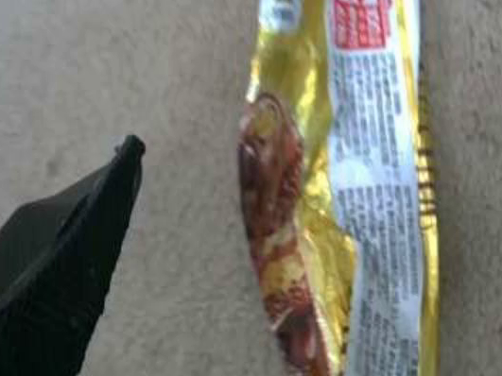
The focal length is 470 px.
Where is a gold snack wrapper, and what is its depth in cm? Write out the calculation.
Location: (352, 249)
Edge pixels: (239, 193), (434, 178)
Apparent size = sqrt((434 - 239)**2 + (193 - 178)**2) = 196 px
True size ~ 7.1 cm
Depth = focal length * true size / apparent size = 470 * 7.1 / 196 = 17.0 cm
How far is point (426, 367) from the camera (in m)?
0.149
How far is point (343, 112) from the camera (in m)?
0.176
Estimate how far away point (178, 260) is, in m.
0.184
